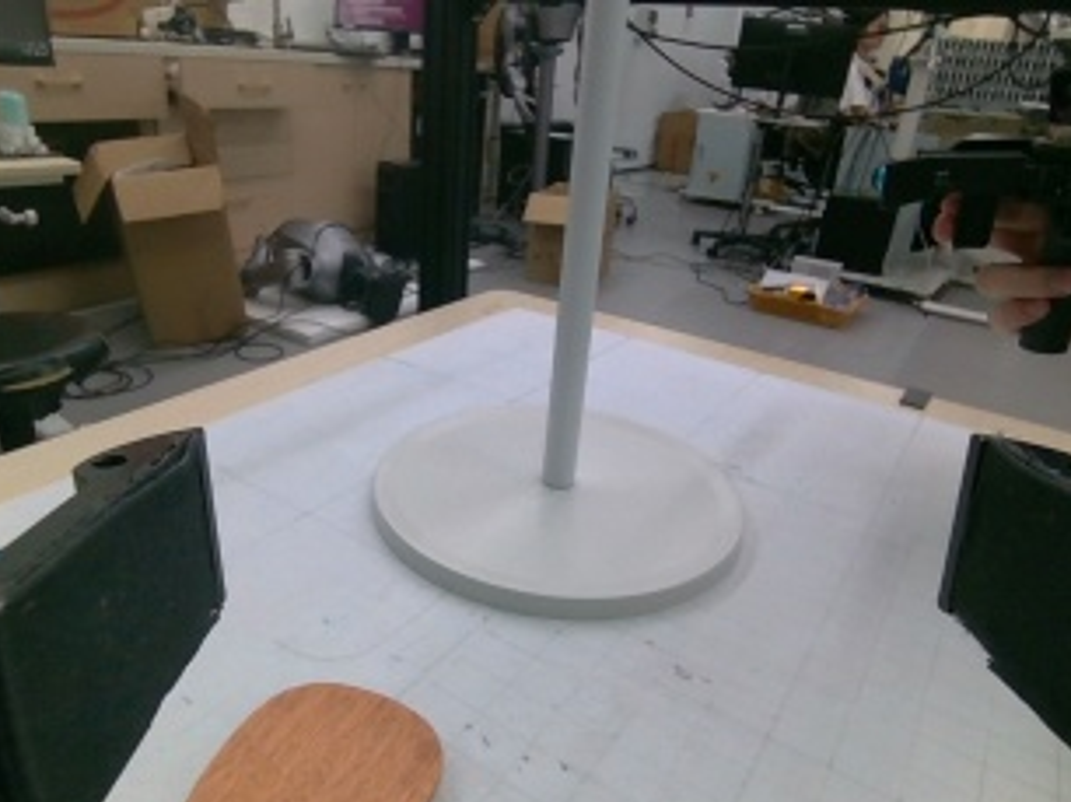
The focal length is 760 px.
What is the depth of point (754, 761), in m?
0.280
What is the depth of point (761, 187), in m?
4.601
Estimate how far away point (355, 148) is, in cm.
323.5
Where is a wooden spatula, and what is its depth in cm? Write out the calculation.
Position in the image: (327, 768)
Opposite edges: (215, 761), (439, 761)
Apparent size = 439 - 215 = 224 px
Actual size ≈ 7.6 cm
Distance from the camera = focal length × actual size / apparent size = 760 × 7.6 / 224 = 25.8 cm
